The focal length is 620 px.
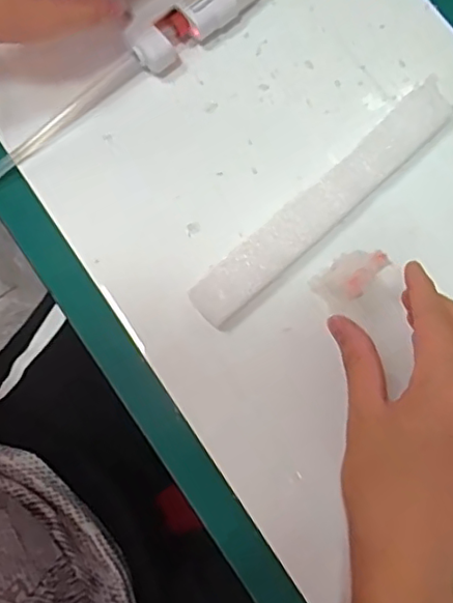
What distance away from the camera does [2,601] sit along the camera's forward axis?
1.166 ft

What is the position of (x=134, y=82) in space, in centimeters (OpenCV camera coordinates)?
(-6.1, -14.6, 40.7)

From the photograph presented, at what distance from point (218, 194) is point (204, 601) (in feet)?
1.02

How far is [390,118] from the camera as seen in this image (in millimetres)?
380

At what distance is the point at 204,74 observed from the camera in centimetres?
40.6

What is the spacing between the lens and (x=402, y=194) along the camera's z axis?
389 millimetres

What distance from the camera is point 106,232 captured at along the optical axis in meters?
0.39

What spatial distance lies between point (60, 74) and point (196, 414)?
0.24 meters

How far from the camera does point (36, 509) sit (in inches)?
18.34

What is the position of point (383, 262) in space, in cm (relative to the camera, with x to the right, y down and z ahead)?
(8.0, -2.0, 31.1)

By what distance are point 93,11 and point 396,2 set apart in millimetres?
209

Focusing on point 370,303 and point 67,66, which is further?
point 67,66

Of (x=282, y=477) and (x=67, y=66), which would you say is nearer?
(x=282, y=477)

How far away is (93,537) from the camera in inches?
18.40

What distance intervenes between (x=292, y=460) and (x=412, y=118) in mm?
224

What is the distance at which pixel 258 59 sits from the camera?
0.41m

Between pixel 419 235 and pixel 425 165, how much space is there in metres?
0.05

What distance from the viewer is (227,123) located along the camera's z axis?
1.316 feet

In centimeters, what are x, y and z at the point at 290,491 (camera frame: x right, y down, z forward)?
(3.8, 11.0, 36.4)

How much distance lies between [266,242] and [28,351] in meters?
0.28
